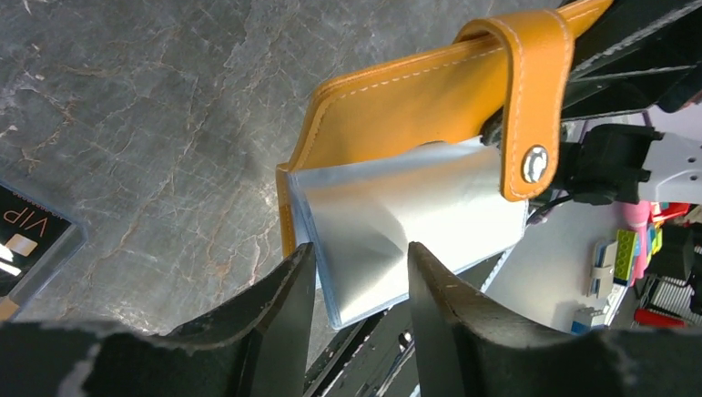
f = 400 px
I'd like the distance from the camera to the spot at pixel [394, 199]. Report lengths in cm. Roughly 15.0 cm from the viewpoint.
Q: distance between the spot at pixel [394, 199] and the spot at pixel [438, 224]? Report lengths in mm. Around 23 mm.
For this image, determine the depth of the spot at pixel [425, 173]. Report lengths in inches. 6.1 in, roughly.
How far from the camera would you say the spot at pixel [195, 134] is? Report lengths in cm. 27.8 cm or so.
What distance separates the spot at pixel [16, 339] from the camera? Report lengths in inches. Somewhere near 1.3 in.
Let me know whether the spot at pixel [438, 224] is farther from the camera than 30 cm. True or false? False.
